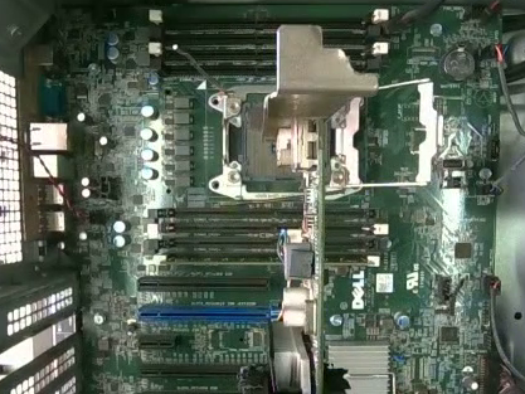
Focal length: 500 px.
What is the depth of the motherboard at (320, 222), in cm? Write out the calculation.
True size ≈ 28.5 cm
Edge pixels: (76, 225), (494, 220)
Size in pixels = √((494 − 76)² + (225 − 220)²) = 418 px
Distance from the camera = focal length × true size ÷ size in pixels = 500 × 28.5 ÷ 418 = 34.1 cm
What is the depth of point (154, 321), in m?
0.34
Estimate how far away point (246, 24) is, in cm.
32.6
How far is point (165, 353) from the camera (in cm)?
34.6
